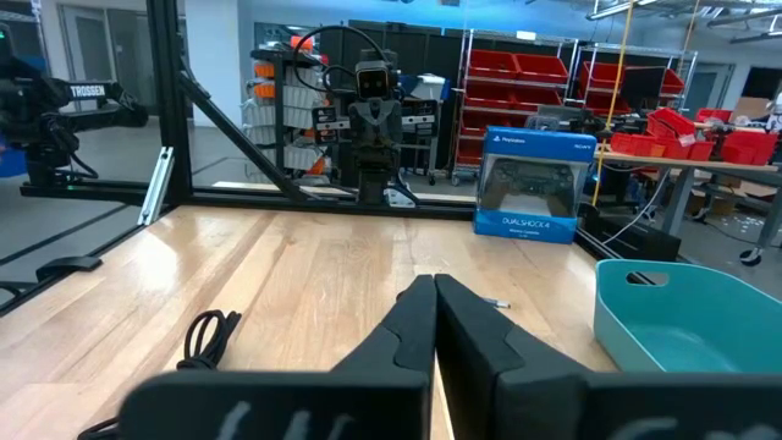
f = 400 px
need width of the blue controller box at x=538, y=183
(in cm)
16.3 centimetres

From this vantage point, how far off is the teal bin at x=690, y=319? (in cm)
42.1 centimetres

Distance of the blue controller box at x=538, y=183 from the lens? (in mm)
656 millimetres

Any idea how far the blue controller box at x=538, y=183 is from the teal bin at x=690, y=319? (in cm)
29.9 centimetres

